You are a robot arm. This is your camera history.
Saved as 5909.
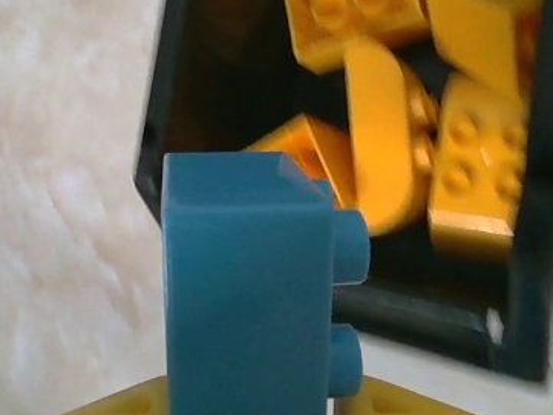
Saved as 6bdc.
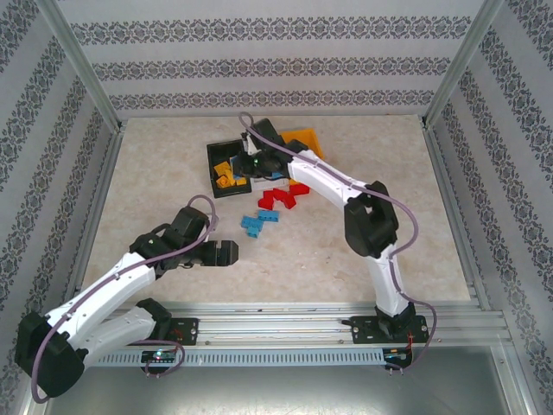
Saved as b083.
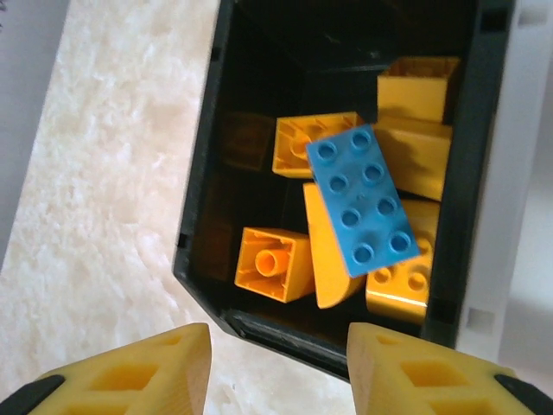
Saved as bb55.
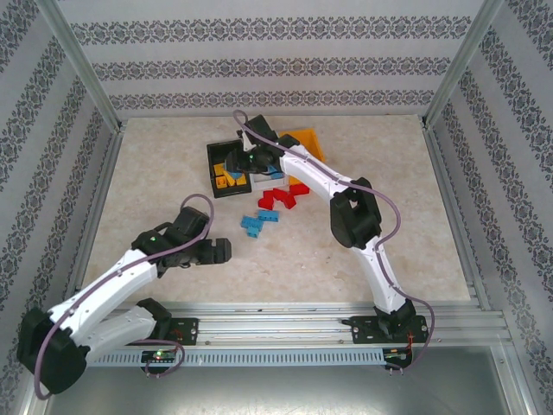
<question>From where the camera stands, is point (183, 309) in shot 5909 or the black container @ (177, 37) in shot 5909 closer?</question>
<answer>point (183, 309) in shot 5909</answer>
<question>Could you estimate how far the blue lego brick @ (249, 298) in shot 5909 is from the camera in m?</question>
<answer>around 0.069 m</answer>
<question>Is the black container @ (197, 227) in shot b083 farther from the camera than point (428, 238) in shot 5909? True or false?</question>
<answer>false</answer>
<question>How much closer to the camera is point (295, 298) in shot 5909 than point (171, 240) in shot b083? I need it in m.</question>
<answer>0.206 m</answer>
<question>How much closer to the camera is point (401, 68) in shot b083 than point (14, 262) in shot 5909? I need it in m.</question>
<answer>0.155 m</answer>
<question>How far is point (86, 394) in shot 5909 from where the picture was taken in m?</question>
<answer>around 0.298 m</answer>
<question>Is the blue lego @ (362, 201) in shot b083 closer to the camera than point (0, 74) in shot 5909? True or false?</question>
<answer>true</answer>
